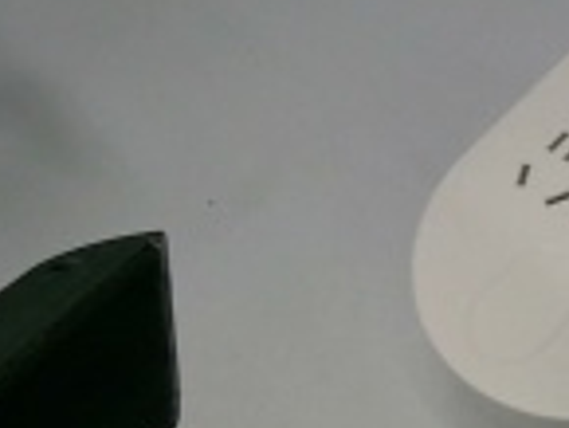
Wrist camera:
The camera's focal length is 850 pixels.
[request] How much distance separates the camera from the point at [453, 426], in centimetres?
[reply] about 23.5 centimetres
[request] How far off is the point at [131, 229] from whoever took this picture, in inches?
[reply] about 13.2 inches
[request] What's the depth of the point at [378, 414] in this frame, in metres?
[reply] about 0.248 metres
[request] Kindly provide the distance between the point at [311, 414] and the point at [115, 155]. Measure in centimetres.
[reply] about 15.2 centimetres
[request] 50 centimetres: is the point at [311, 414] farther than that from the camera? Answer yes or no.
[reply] no
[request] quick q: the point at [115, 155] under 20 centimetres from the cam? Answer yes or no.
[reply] no
